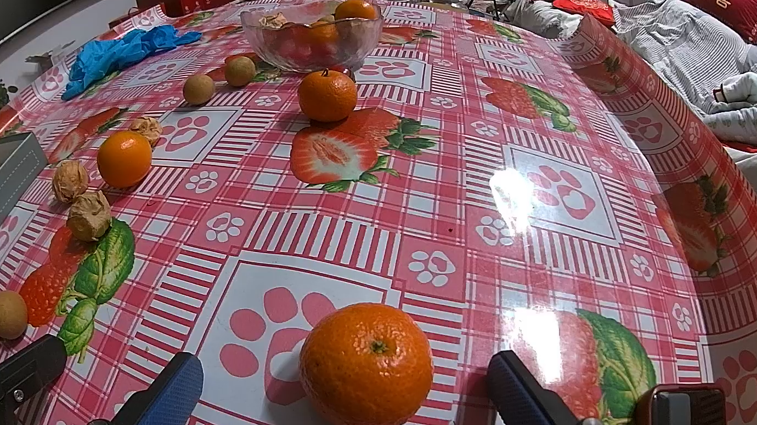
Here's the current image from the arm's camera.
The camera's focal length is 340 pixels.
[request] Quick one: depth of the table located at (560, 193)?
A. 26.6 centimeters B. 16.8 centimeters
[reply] B.
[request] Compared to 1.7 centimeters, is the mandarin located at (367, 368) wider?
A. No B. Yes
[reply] B.
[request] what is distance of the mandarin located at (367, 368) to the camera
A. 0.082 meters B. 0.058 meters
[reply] A.
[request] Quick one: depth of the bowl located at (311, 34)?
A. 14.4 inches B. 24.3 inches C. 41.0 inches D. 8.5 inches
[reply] D.
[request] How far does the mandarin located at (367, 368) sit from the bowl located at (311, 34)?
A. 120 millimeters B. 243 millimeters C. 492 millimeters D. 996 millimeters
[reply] B.
